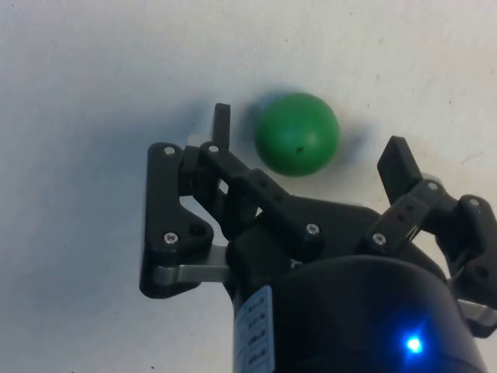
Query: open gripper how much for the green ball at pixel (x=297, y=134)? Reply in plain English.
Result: Around 4.2 cm across.
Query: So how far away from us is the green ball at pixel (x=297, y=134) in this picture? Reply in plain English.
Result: 22.4 cm from the camera.
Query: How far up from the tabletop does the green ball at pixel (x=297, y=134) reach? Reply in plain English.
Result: I'd say 4.1 cm.
